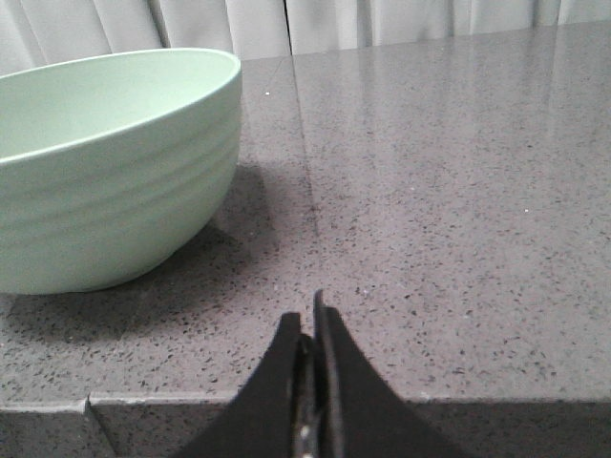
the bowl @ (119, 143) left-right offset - Left 7.3cm.
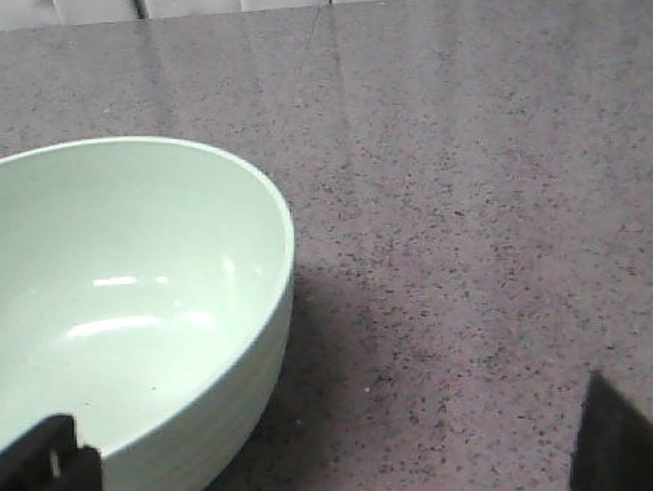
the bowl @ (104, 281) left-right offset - Left 11.4cm.
